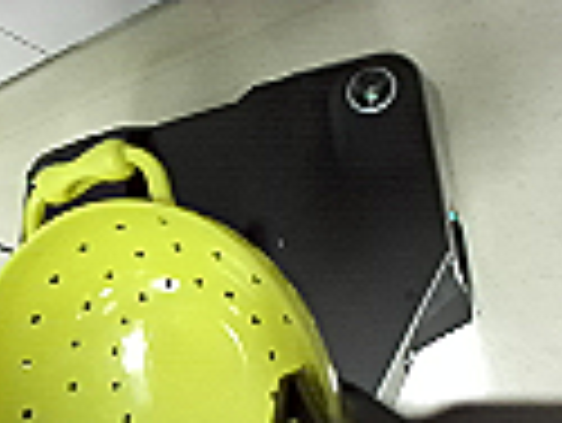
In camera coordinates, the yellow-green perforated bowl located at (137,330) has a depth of 15 cm.
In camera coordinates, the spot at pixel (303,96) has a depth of 49 cm.
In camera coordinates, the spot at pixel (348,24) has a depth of 78 cm.
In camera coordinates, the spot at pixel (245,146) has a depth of 51 cm.
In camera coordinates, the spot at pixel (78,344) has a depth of 15 cm.
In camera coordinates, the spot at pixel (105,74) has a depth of 99 cm.
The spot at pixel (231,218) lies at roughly 53 cm from the camera.
